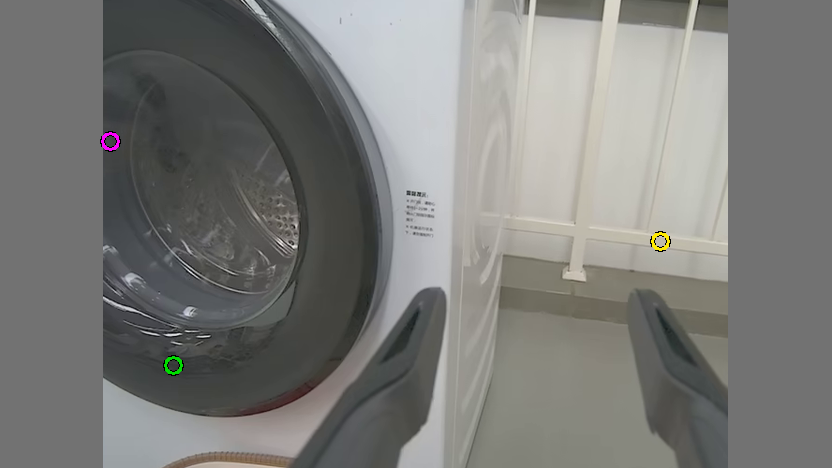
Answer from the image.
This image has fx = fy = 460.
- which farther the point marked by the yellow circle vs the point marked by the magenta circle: the point marked by the yellow circle
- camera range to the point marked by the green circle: 0.612 meters
